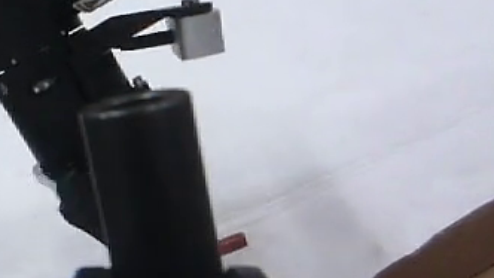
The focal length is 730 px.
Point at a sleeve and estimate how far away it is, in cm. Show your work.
Pixel: (151, 204)
Edges: (100, 215), (209, 196)
Apparent size = sqrt((209 - 100)^2 + (215 - 196)^2) = 111 px
Actual size: about 1.7 cm
Distance from the camera = focal length * actual size / apparent size = 730 * 1.7 / 111 = 11.2 cm
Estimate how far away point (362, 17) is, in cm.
55.8
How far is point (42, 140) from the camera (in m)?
0.35
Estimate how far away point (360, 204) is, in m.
0.44
